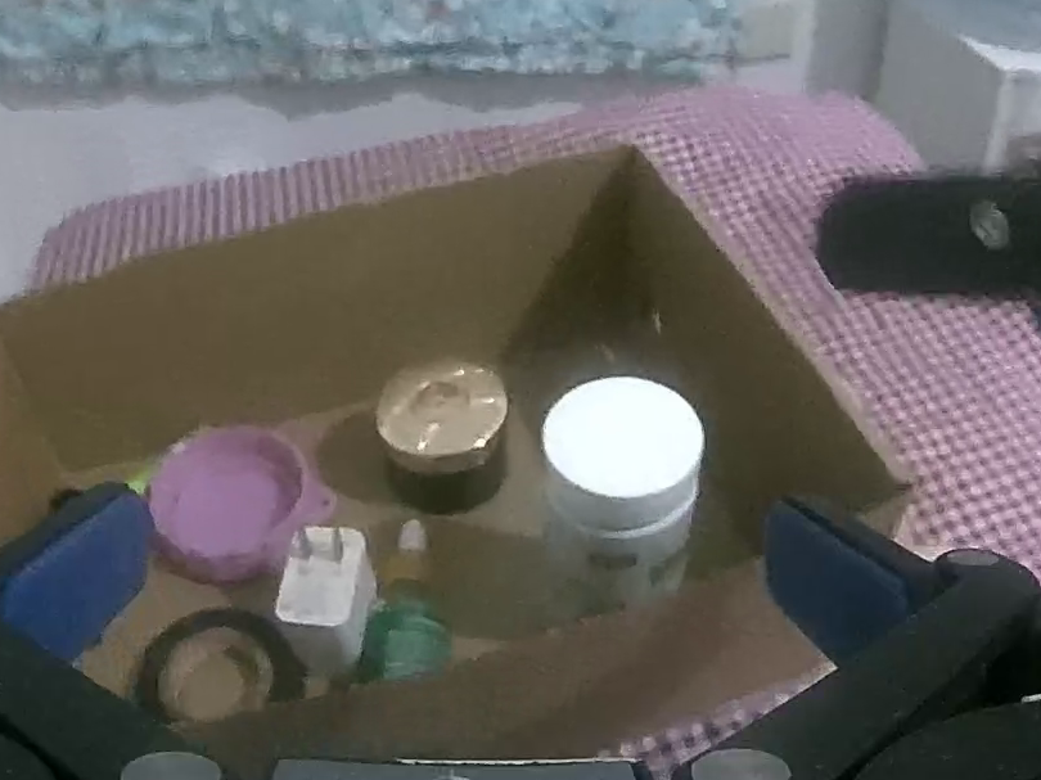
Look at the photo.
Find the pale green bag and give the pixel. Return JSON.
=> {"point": null}
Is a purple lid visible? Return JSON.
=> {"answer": true}
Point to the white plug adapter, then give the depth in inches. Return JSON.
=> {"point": [327, 595], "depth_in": 12.9}
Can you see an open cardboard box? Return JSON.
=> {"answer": true}
